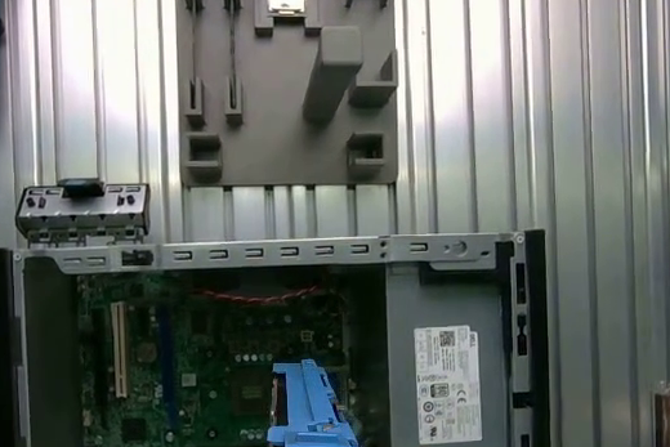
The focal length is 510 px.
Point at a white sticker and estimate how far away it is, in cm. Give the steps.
Location: (450, 384)
Endpoints: (445, 327), (450, 444)
Apparent span = √((450 - 445)² + (444 - 327)²) = 117 px
Physical span ≈ 7.8 cm
Depth = focal length × physical span / apparent span = 510 × 7.8 / 117 = 34.0 cm
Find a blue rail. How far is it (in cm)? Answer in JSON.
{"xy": [315, 443], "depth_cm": 13.1}
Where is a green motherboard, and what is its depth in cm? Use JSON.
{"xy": [192, 379], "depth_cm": 47.0}
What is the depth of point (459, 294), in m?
0.338
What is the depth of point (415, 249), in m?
0.322
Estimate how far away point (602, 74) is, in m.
0.507
